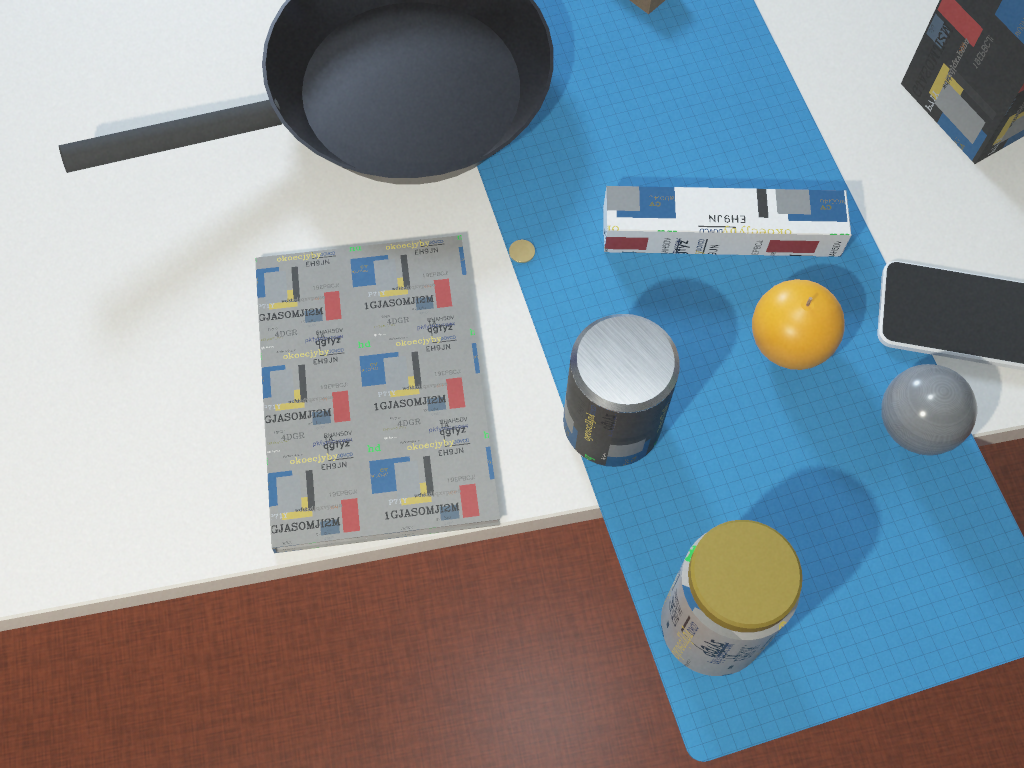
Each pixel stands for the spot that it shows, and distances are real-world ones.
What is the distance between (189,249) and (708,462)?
0.444 m

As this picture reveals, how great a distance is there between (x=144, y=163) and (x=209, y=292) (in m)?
0.138

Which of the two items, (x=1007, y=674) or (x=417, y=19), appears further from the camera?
(x=1007, y=674)

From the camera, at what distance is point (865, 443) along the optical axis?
93.6 centimetres

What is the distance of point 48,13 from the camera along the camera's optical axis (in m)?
1.099

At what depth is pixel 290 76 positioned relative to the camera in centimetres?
104.9

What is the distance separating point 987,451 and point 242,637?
0.961 meters

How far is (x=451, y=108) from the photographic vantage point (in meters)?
1.055

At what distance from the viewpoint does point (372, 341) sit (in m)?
0.953

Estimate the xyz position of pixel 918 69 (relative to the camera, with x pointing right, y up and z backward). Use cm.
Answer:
(34.1, 26.4, -104.7)

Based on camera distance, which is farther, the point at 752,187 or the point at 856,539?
the point at 752,187

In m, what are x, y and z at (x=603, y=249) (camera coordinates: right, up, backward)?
(0.074, 0.108, -1.003)

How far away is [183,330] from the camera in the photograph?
3.183 ft

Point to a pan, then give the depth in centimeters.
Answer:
[378,88], 106.2 centimeters

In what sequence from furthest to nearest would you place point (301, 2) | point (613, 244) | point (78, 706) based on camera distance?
point (78, 706), point (301, 2), point (613, 244)

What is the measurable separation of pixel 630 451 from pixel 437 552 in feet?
2.222

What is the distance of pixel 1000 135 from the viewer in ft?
3.340

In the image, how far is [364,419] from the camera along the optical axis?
92.6cm

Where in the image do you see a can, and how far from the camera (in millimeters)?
(619, 389), 831 millimeters
